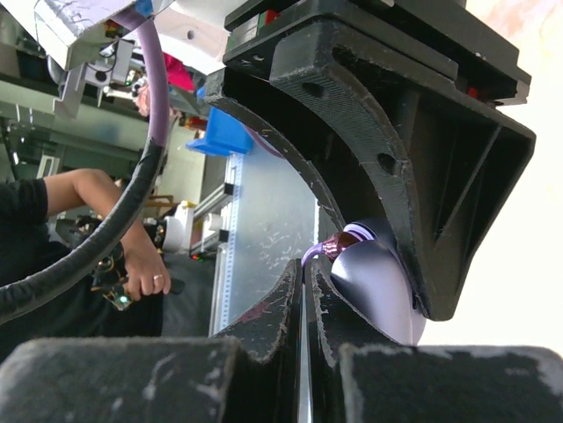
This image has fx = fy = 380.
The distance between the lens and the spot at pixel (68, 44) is 9 cm.
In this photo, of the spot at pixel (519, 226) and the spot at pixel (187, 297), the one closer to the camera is the spot at pixel (519, 226).
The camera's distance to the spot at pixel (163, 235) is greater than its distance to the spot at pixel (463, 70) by 104 cm.
